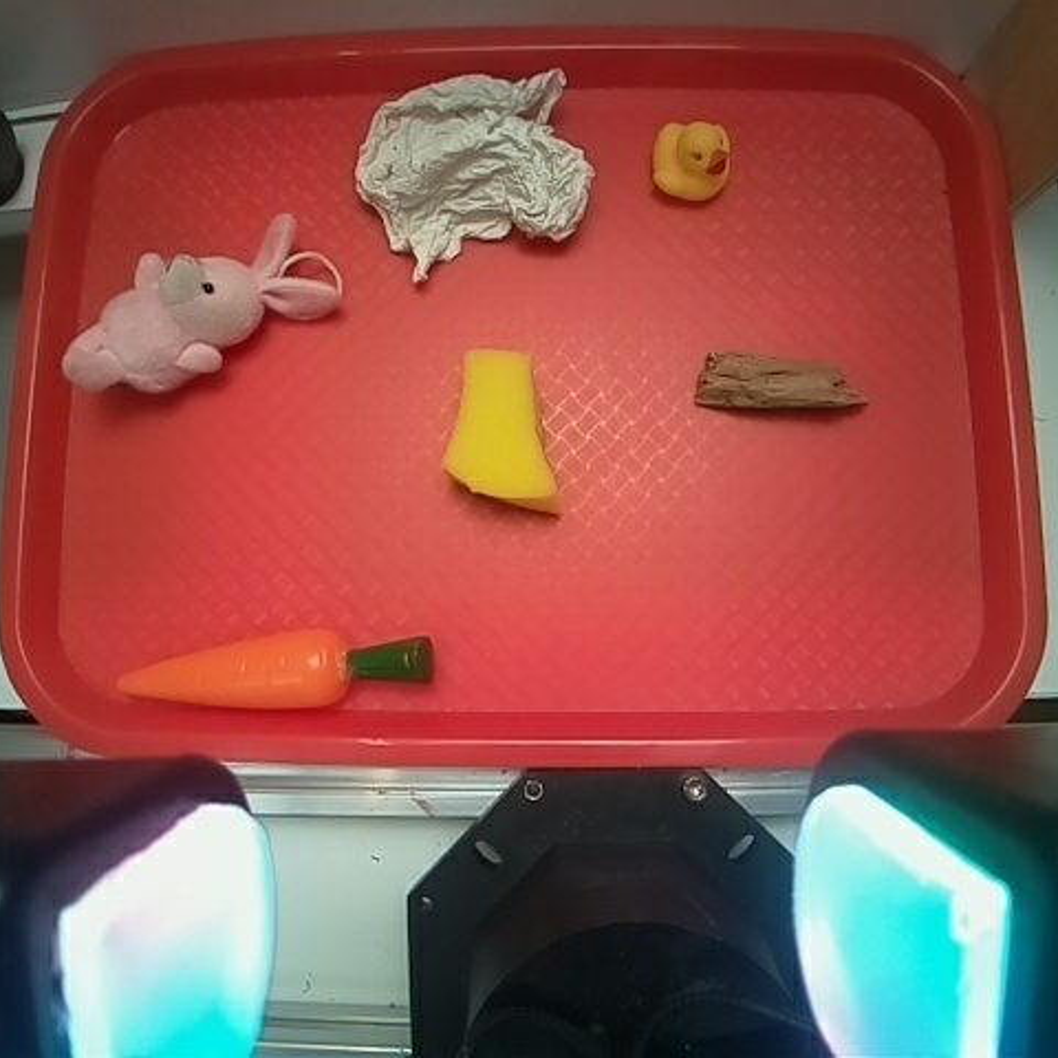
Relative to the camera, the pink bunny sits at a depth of 0.28 m.
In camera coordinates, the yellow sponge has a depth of 0.27 m.
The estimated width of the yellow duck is 0.03 m.
